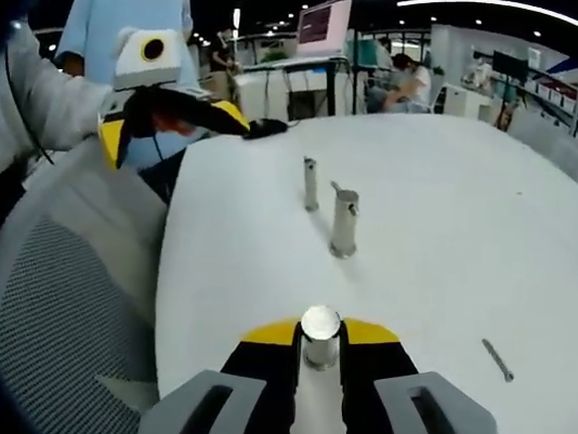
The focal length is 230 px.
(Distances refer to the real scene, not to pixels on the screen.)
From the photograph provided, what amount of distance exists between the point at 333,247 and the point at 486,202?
0.270 metres

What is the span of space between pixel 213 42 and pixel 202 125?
4.287 m

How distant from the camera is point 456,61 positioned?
307.6cm

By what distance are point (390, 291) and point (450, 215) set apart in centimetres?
15.5

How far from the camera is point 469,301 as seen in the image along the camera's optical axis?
0.152m

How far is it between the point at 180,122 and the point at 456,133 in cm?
69.5

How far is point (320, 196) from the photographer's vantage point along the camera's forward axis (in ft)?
0.974

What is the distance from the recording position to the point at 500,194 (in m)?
0.274

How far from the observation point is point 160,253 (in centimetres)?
26.3

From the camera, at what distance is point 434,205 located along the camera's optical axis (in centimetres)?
26.5

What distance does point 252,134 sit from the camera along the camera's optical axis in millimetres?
482

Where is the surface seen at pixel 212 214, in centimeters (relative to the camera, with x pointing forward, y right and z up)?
(28.7, -10.0, 0.3)

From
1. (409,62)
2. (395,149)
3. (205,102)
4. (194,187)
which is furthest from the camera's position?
(409,62)

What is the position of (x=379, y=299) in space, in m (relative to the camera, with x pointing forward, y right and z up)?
(0.174, 0.075, -0.070)

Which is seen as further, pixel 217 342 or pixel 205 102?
pixel 205 102

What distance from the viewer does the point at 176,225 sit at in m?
0.275

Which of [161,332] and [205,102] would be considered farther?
[205,102]

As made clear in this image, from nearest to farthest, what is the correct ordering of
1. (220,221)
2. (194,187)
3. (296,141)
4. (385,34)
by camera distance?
(220,221) < (194,187) < (296,141) < (385,34)

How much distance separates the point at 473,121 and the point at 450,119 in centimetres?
17.7

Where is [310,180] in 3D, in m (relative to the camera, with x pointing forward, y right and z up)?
(0.247, 0.023, 0.040)

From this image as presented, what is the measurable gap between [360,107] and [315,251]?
2.166 metres

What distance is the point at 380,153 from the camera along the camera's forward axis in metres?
0.396

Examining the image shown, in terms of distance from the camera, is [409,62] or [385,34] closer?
[409,62]
